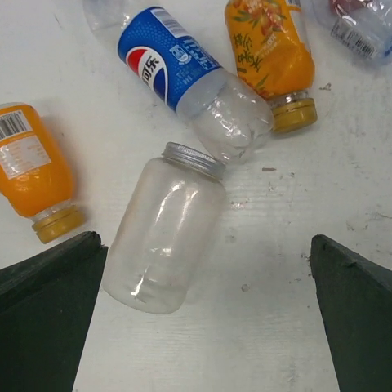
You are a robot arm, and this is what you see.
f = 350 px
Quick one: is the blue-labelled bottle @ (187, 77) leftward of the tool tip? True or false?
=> True
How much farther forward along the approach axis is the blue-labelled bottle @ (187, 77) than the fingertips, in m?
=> 0.165
